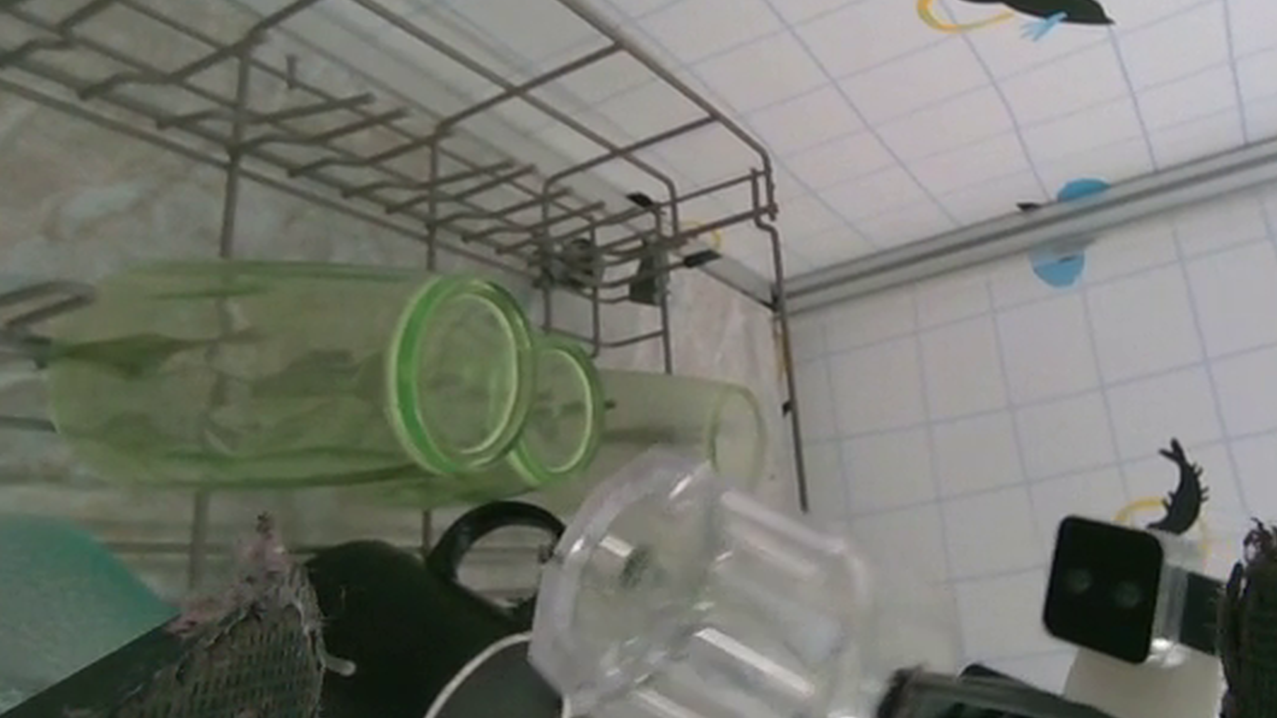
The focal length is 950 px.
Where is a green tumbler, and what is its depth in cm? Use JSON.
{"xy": [220, 374], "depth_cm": 28.9}
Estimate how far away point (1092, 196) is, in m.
0.854
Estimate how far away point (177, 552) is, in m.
0.366
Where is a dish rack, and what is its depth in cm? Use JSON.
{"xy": [307, 85], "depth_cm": 48.4}
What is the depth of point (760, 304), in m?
0.904
